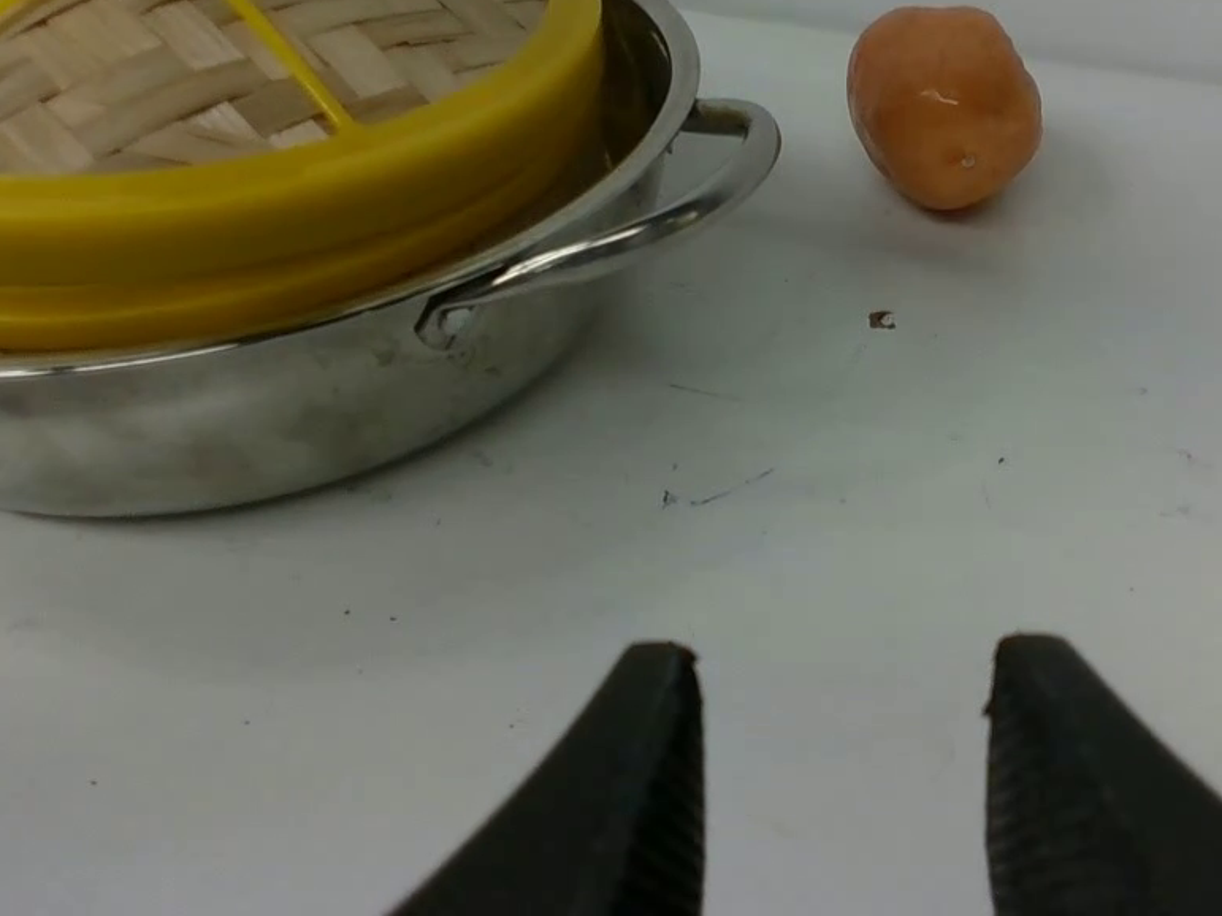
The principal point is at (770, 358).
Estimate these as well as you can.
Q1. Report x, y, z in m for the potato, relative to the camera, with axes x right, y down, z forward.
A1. 0.050, -0.076, 0.411

